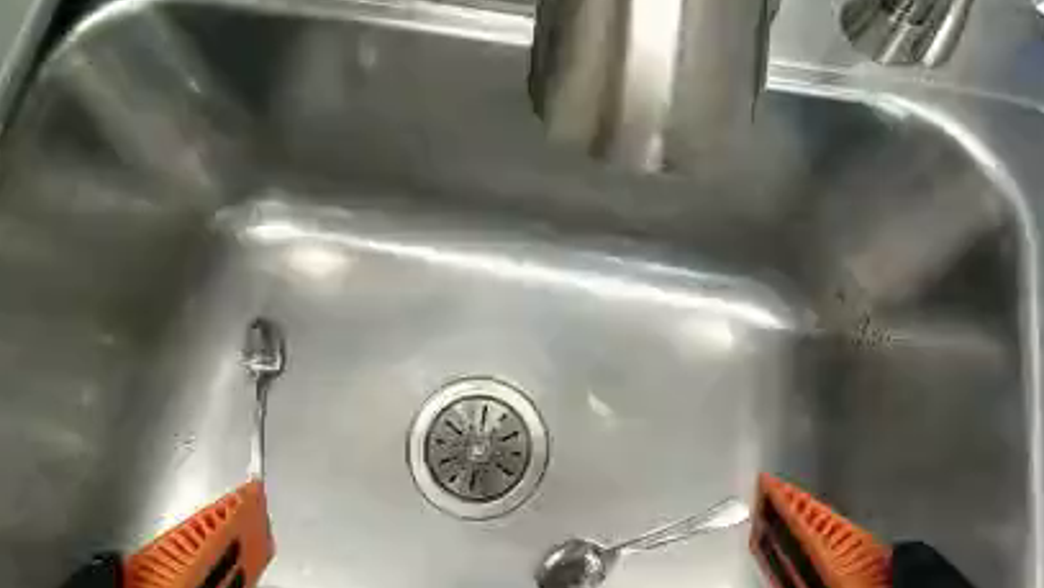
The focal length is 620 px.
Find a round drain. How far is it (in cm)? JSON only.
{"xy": [478, 445], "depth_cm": 50.0}
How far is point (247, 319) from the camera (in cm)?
50.7
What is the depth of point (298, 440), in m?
0.496
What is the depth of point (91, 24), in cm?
34.6
